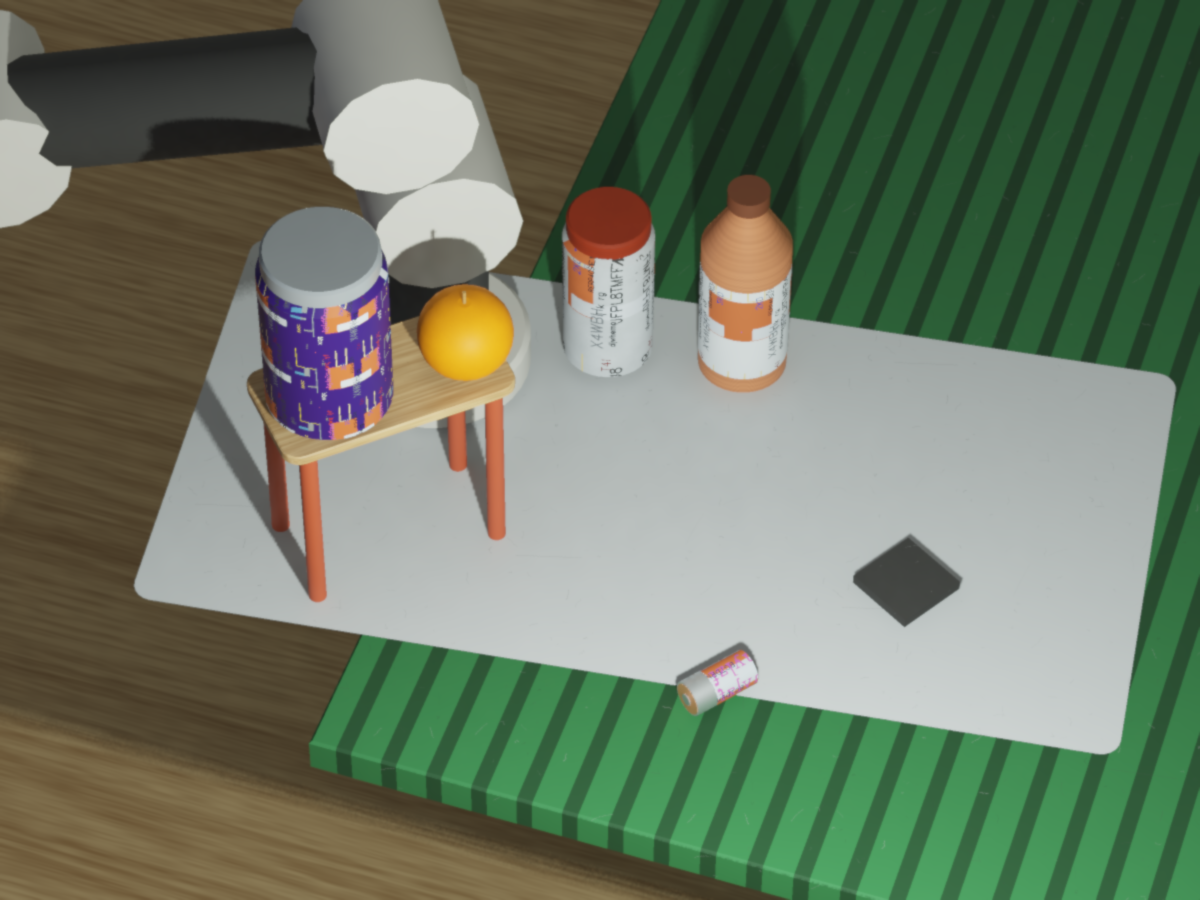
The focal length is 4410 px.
> Is it the spot at pixel [526, 265] or the battery at pixel [717, 682] that's farther from the camera?
That's the spot at pixel [526, 265].
> Is it the spot at pixel [99, 303] or the jar at pixel [324, 323] that's farther from the camera?
That's the spot at pixel [99, 303].
> From where the camera sits, does the spot at pixel [0, 345] lie nearer than the spot at pixel [1036, 861]?
no
> How far from the camera would you say the spot at pixel [1050, 322] is in m?
Close to 3.23 m.
> Based on this photo, what's the distance between the jar at pixel [324, 323] and the bottle at pixel [744, 291] in m?
0.38 m or so.
> Distance of the bottle at pixel [744, 291] from camera < 7 m?
yes
> Camera distance of the spot at pixel [299, 264] in m?
About 2.85 m.
